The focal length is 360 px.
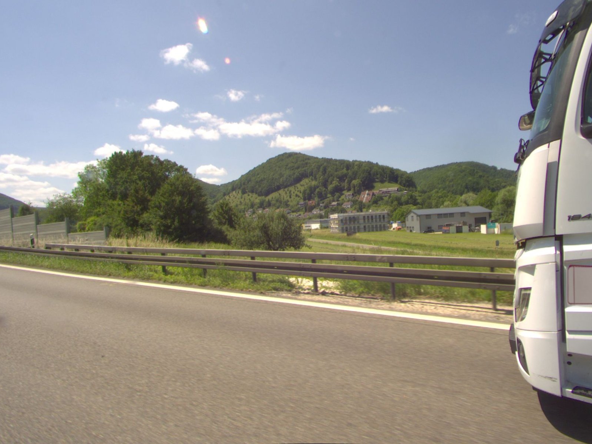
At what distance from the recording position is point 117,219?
195 ft

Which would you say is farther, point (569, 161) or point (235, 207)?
point (235, 207)

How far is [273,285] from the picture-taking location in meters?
9.51

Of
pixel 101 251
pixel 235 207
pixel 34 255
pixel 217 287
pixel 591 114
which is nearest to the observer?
pixel 591 114

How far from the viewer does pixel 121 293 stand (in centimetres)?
913

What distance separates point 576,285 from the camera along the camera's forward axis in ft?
8.16

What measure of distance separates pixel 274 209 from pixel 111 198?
34.1 m

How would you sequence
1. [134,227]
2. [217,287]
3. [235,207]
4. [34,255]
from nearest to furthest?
[217,287] → [34,255] → [134,227] → [235,207]

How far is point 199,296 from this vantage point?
8.56m

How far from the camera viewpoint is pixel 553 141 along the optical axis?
3163 mm

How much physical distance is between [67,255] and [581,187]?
17614 millimetres

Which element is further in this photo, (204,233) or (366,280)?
(204,233)

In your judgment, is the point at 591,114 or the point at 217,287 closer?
the point at 591,114

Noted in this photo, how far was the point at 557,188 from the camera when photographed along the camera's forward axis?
2649 millimetres

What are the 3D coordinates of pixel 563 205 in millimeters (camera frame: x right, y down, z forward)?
(1988, -114, 2601)

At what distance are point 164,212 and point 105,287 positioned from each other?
45146mm

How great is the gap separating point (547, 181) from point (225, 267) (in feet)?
27.5

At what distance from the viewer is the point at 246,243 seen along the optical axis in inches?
1886

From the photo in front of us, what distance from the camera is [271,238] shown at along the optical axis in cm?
5082

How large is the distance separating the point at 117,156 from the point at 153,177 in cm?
885

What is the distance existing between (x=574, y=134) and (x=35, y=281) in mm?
13535

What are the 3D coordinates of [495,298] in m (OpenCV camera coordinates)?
(3.75, 1.37, 6.60)

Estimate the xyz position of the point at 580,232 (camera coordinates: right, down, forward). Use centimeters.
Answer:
(208, 7, 255)
